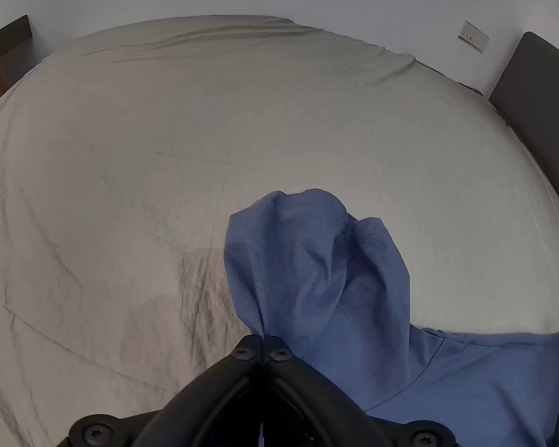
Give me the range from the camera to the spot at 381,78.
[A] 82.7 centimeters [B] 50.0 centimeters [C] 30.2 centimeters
B
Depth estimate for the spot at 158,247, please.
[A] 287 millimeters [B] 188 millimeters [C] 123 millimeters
B
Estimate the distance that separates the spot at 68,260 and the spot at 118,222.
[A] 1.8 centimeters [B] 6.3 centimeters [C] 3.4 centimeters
B
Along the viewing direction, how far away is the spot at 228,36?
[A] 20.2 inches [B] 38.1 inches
A
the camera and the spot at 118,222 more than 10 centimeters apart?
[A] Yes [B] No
A
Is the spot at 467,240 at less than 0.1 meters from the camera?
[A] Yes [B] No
B
